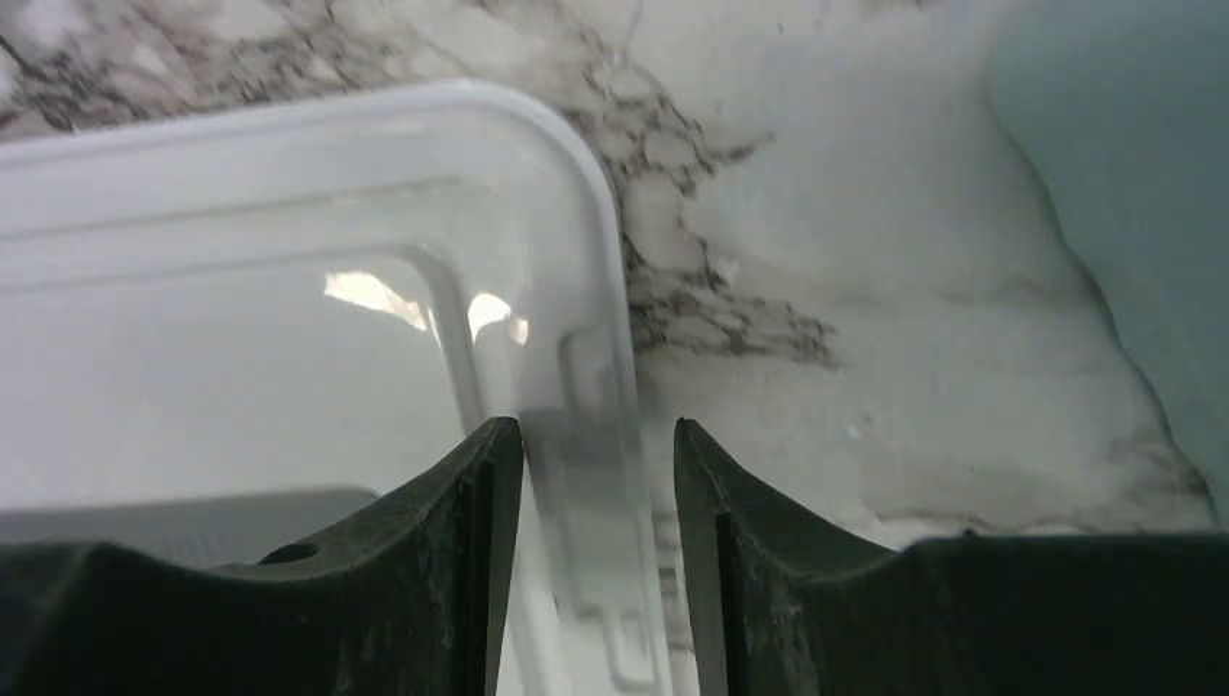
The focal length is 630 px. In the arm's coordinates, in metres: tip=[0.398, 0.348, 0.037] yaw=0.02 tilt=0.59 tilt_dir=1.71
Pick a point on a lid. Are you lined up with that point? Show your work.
Lid: pixel (313, 279)
Spot straight below the gripper: (601, 413)
Offset right in the picture: about -0.070 m
Offset up in the picture: about 0.035 m
Picture right, in the arm's axes = (cos(yaw), sin(yaw)) = (cos(0.02), sin(0.02)) = (1.000, 0.020)
Picture up, in the arm's axes = (-sin(yaw), cos(yaw)) = (-0.020, 1.000)
Move = offset right * picture right + offset up * picture up = -0.070 * (1.000, 0.020) + 0.035 * (-0.020, 1.000) = (-0.071, 0.034) m
New position = tip + move = (0.398, 0.348) + (-0.071, 0.034) = (0.327, 0.382) m
Length of the move = sqrt((-0.071)^2 + 0.034^2) = 0.079 m
Lined up (within 0.02 m)? 0.079 >= 0.02, so no
